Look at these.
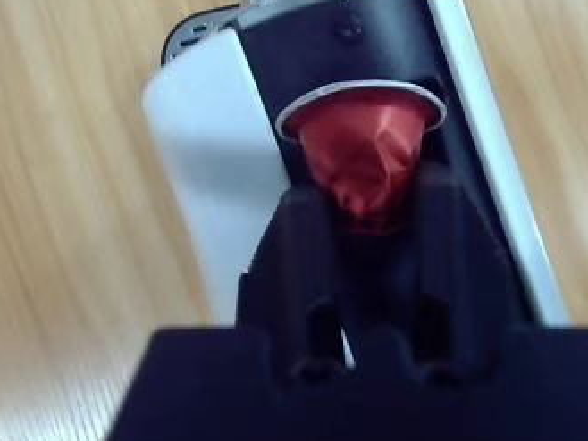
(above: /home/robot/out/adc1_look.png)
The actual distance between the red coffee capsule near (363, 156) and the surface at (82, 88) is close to 26.0cm.
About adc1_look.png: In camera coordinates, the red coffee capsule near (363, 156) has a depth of 11.2cm.
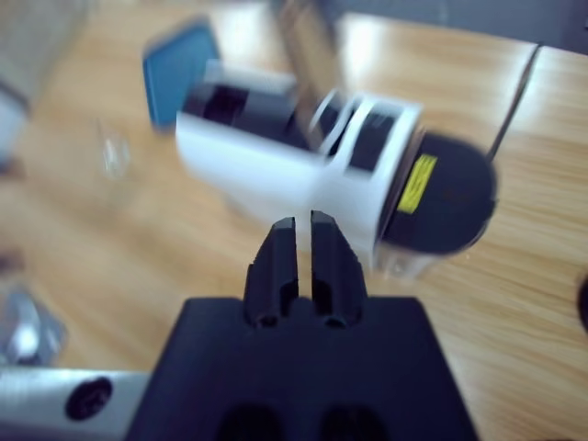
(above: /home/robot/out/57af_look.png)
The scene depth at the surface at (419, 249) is 20.7cm.
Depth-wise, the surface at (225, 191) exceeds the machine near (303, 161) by 7.4cm.
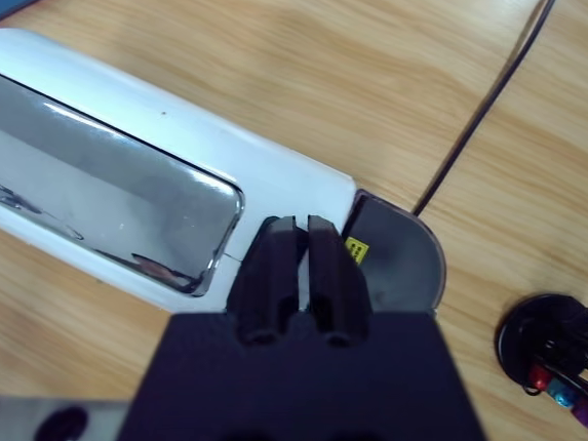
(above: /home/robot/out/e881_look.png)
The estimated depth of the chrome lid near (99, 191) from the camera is 12.7cm.
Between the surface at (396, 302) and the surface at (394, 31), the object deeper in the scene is the surface at (394, 31).
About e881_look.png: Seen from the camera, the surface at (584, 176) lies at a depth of 31.5cm.
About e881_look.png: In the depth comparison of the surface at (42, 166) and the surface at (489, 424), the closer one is the surface at (42, 166).
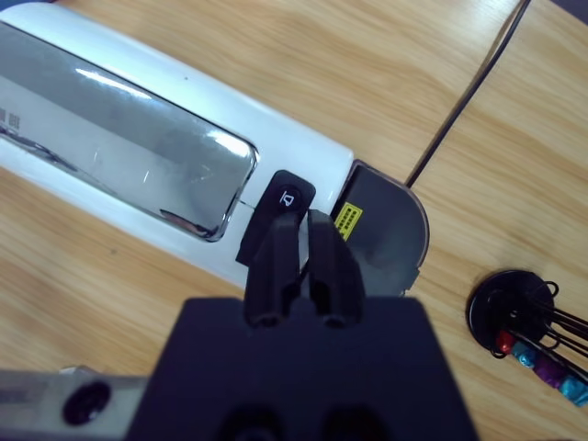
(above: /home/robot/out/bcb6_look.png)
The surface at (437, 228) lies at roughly 34.1cm from the camera.
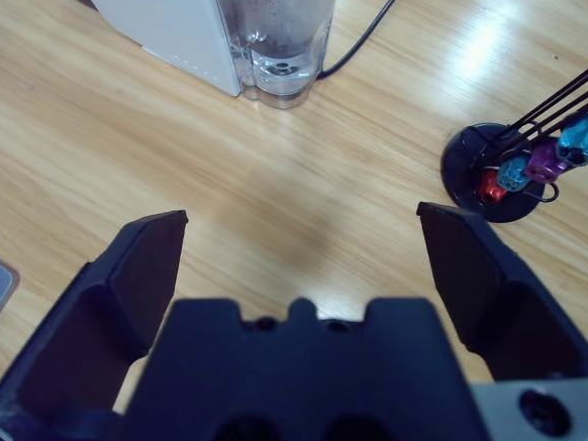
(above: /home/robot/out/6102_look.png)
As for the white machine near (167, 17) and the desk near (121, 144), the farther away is the desk.
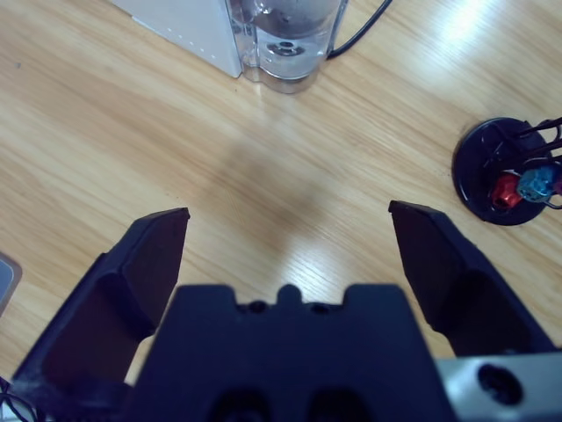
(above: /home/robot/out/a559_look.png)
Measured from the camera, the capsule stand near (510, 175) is 23.1cm away.
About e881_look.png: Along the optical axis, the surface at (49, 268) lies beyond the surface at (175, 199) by 23.7cm.
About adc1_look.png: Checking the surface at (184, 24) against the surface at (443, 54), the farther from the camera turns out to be the surface at (184, 24).
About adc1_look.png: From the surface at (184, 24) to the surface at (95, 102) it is 7.0cm.
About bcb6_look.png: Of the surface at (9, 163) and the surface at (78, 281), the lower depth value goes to the surface at (9, 163).
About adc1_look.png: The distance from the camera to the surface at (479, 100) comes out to 13.7cm.
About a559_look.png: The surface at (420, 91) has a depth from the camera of 26.9cm.
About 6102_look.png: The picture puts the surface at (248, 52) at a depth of 26.4cm.
